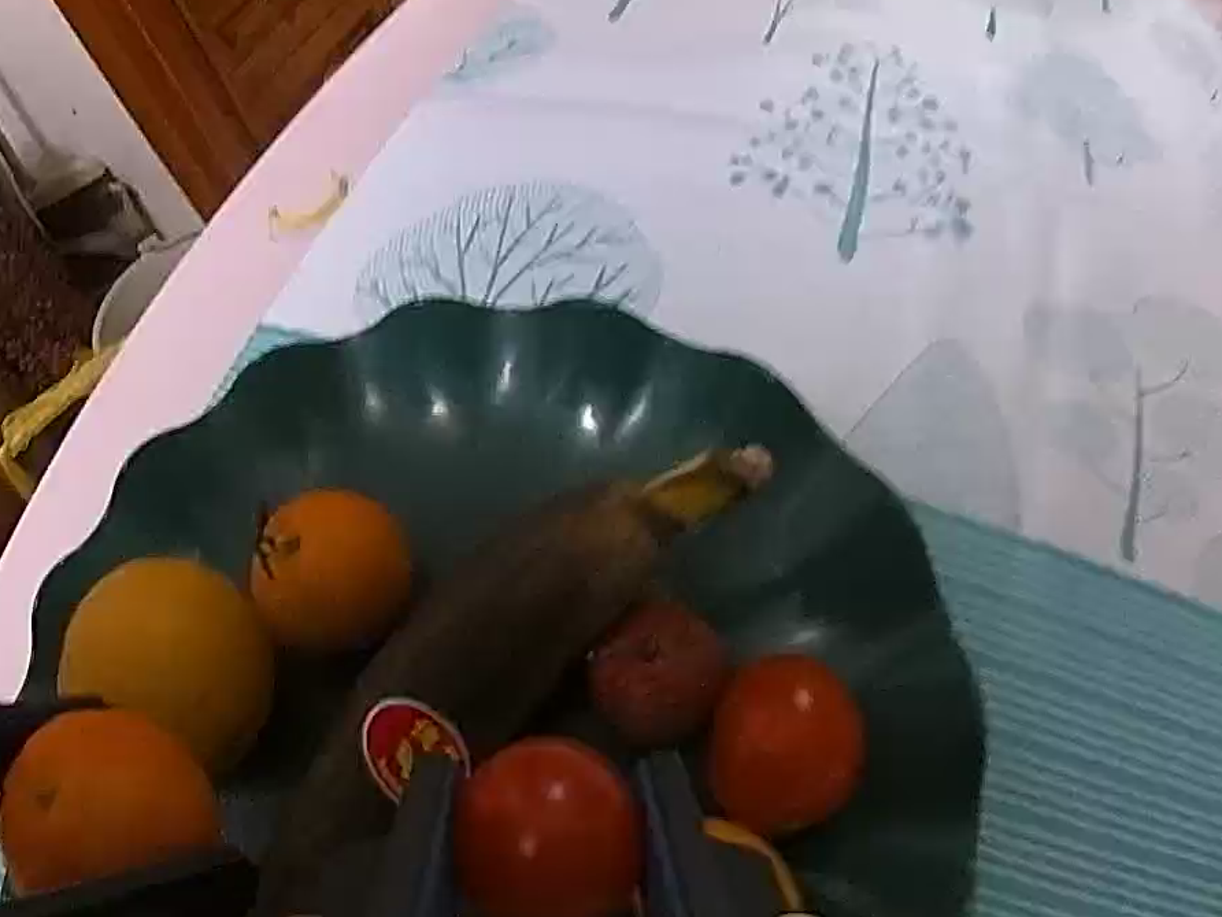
Printing this photo line by line beginning at the top, would the red tomato near 548,835 start printing later than the small tangerine near 330,566? Yes
Is the small tangerine near 330,566 the wrong answer to 'which is more to the left in this image, the small tangerine near 330,566 or the red tomato near 548,835?' No
Using a heat-style depth colormap where near is light and far is dark, would the reddish lychee-like fruit near 658,670 or the red tomato near 548,835 be the lighter patch? Answer the reddish lychee-like fruit near 658,670 or the red tomato near 548,835. The red tomato
From the viewpoint of someone standing in front of the camera but facing away from the lens, on which side, left or right, does the small tangerine near 330,566 sit relative to the reddish lychee-like fruit near 658,670? Left
Pulled directly away from the camera, would the small tangerine near 330,566 lead the way ahead of the red tomato near 548,835? Yes
